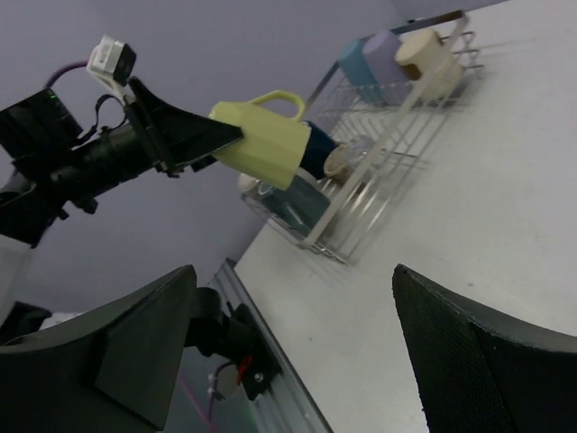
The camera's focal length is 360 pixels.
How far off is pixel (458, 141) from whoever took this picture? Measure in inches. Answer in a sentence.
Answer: Looking through the camera, pixel (458, 141) is about 20.1 inches away.
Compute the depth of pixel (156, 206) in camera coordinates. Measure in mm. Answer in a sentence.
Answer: From the viewpoint of this photo, pixel (156, 206) is 769 millimetres away.
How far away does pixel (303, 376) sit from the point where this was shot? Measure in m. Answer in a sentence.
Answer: Pixel (303, 376) sits 0.494 metres from the camera.
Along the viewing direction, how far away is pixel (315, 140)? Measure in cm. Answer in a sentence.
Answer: Relative to the camera, pixel (315, 140) sits at a depth of 64.9 centimetres.
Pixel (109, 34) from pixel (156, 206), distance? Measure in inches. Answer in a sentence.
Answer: Measured point to point, pixel (109, 34) and pixel (156, 206) are 13.2 inches apart.
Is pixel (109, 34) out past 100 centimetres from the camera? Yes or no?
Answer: no
